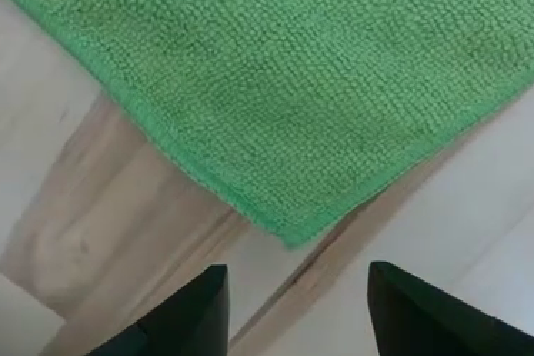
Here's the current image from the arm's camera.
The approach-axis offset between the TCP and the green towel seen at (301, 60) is 0.037 metres.
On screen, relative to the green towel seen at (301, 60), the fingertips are lower.
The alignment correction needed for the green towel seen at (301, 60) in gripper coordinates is 0.003 metres right and 0.049 metres up.
